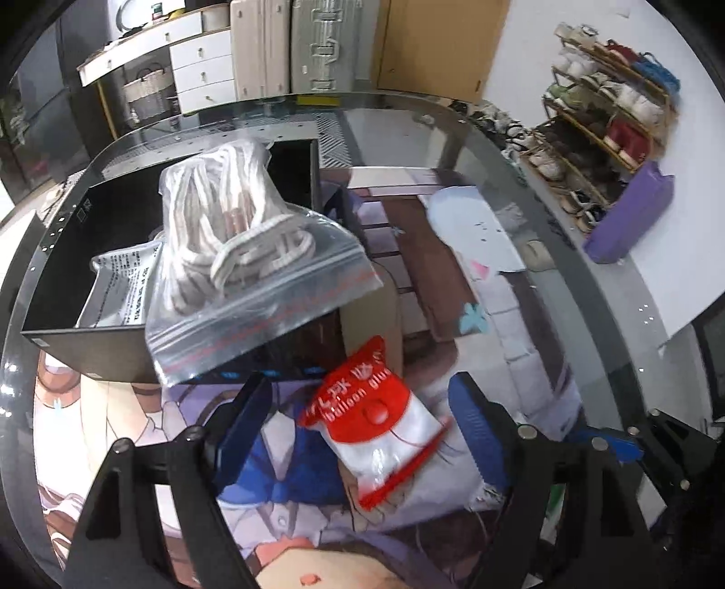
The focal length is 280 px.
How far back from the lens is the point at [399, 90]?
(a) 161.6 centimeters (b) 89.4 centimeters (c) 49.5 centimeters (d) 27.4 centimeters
(a)
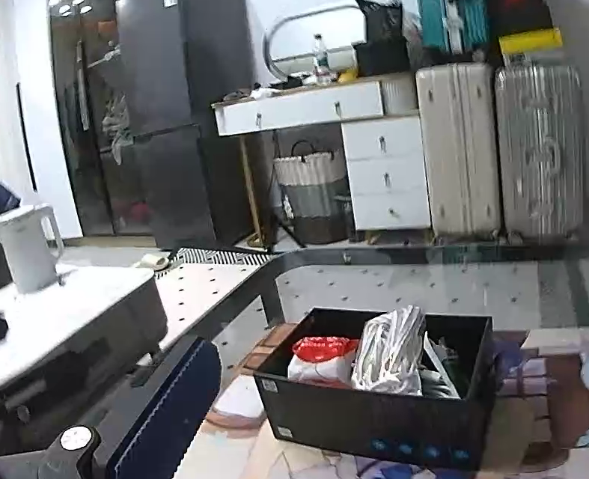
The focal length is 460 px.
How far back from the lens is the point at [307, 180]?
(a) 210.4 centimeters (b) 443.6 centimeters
(a)
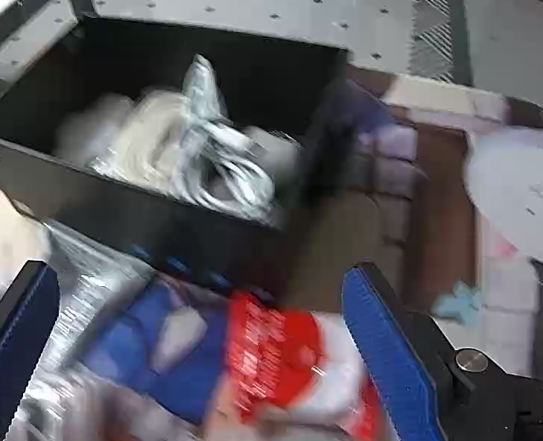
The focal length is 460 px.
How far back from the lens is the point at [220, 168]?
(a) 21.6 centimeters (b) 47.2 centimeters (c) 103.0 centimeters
(a)
